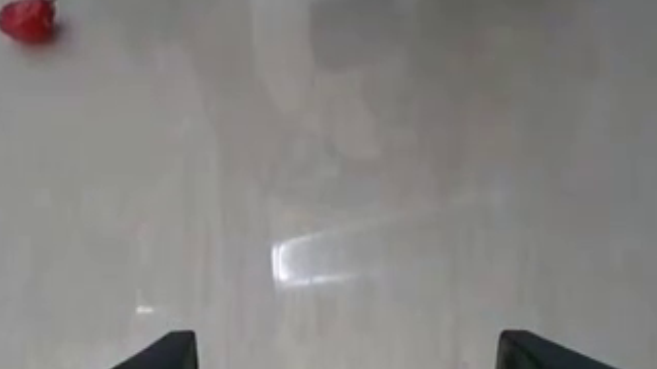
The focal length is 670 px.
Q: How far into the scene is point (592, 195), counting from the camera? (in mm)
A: About 312 mm
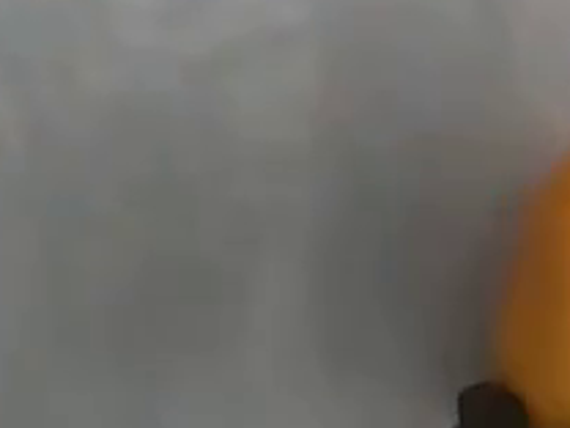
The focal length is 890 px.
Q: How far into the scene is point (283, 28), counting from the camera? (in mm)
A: About 104 mm
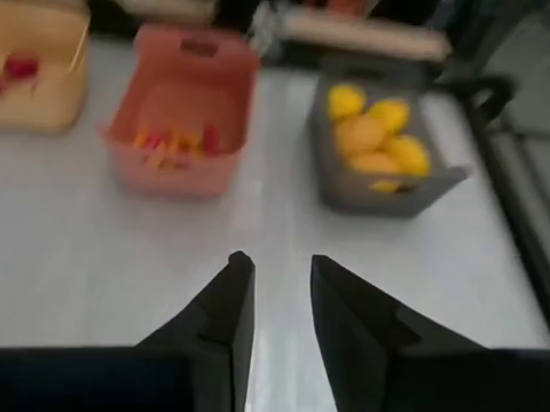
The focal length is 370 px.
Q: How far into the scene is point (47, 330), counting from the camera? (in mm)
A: About 290 mm
